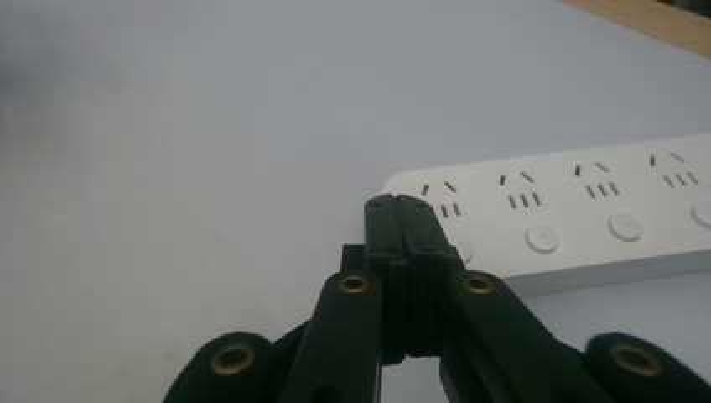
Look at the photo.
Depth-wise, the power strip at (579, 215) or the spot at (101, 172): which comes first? The power strip at (579, 215) is nearer the lens.
